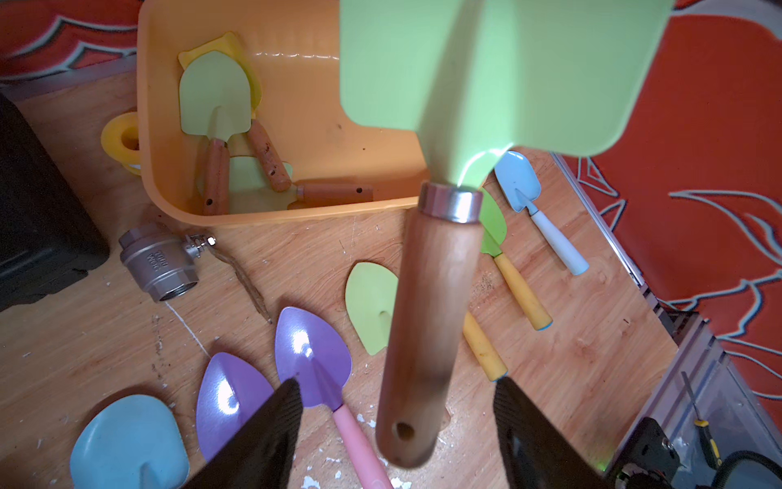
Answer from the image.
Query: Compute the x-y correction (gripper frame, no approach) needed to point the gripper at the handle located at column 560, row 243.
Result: Right 24.3 cm, down 10.3 cm.
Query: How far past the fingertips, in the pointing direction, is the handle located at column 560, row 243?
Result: 29.4 cm.
